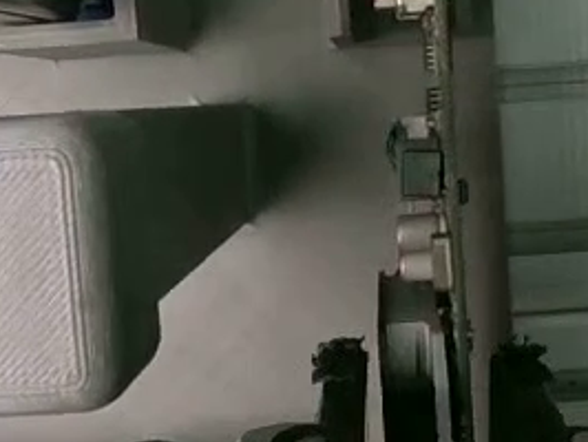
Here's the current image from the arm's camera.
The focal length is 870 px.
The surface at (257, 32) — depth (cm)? 21.7
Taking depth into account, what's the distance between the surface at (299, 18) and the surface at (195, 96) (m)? 0.033
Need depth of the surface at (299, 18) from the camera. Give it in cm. 21.6
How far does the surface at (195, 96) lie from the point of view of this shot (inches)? 8.7
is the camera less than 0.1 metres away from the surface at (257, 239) no
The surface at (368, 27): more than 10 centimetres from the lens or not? yes
